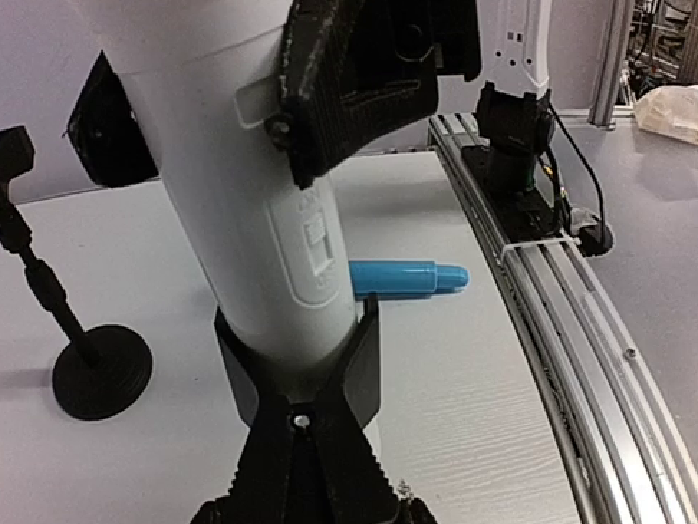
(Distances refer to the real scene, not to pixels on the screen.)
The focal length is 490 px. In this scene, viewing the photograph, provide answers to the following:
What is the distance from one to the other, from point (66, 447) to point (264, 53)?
44.1 cm

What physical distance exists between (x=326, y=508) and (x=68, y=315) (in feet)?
1.247

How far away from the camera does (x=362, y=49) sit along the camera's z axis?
0.387 feet

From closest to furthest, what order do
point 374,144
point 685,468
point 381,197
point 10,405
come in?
point 685,468 < point 10,405 < point 381,197 < point 374,144

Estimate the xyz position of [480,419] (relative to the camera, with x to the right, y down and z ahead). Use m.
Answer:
(0.114, 0.134, 0.394)

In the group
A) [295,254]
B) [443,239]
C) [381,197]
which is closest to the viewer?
[295,254]

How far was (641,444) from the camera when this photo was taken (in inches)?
13.83

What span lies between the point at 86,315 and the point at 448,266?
1.326ft

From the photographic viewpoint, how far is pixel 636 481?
12.85 inches

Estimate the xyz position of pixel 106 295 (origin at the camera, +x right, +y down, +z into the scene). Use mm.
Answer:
(-281, 38, 520)

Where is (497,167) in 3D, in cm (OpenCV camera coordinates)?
(18.3, -11.6, 57.5)

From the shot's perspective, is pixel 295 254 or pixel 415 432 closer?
pixel 295 254

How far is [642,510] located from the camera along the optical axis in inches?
12.09

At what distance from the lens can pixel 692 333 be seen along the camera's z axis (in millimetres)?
433

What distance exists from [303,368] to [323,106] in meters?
0.066

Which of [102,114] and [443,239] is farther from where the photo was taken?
[443,239]

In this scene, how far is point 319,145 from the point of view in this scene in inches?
3.02

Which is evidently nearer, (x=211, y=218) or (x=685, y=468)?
(x=211, y=218)

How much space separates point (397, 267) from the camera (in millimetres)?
491

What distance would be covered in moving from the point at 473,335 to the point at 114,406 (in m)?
0.348

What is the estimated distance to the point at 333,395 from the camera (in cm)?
10.8

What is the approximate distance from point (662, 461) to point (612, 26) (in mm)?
641

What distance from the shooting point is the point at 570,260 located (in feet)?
1.696
